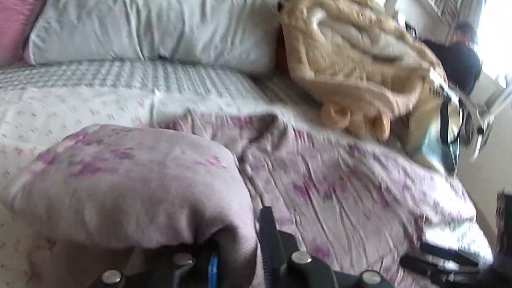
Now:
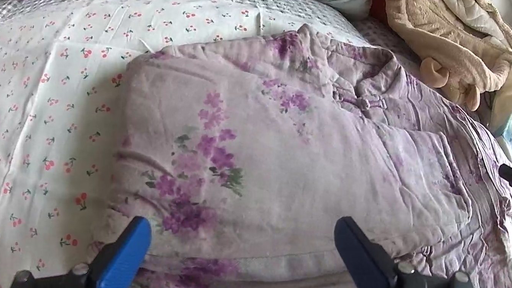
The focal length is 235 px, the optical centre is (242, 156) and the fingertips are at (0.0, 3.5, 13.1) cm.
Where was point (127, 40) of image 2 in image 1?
[48, 140]
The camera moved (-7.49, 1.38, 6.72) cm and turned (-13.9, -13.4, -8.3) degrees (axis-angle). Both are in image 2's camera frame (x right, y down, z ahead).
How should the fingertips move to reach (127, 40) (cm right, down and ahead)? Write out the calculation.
In image 1: (48, 140)
Lens distortion: too large to triangulate
Depth ≈ 25.3 cm
Right of the camera ≈ -15.0 cm
Down from the camera ≈ -15.2 cm
From the fingertips = (right, down, depth) - fingertips = (-15.0, -15.2, 25.3) - (0.0, 3.5, 13.1) = (-15.0, -18.7, 12.2) cm
If I closed now, would that point be between the fingertips? no
